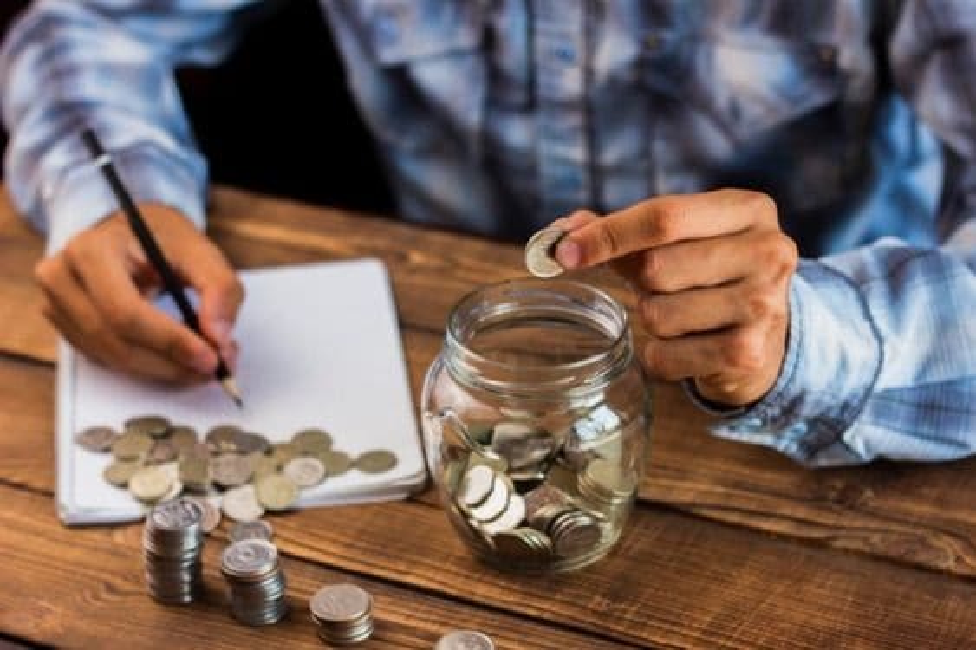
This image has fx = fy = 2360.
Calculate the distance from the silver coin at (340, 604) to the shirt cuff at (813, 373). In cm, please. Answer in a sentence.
The estimated distance from the shirt cuff at (813, 373) to the silver coin at (340, 604) is 20.9 cm.

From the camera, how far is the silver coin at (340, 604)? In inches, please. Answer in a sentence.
The silver coin at (340, 604) lies at roughly 34.1 in from the camera.

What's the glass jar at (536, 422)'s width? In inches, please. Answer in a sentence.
A gripper closing on the glass jar at (536, 422) needs an opening of about 3.3 in.

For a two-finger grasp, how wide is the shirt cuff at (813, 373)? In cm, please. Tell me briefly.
The width of the shirt cuff at (813, 373) is 7.2 cm.

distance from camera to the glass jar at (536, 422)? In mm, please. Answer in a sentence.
The estimated depth of the glass jar at (536, 422) from the camera is 877 mm.

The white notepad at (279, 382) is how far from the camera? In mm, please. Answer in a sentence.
The range from the camera to the white notepad at (279, 382) is 1002 mm.

